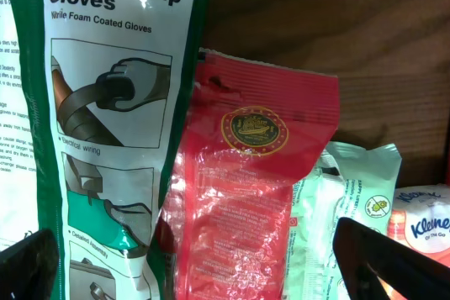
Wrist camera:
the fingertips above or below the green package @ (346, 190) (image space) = below
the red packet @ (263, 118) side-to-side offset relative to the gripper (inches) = 1.3 right
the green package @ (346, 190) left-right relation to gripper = right
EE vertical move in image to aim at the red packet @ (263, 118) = up
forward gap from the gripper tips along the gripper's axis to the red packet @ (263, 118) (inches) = 1.8
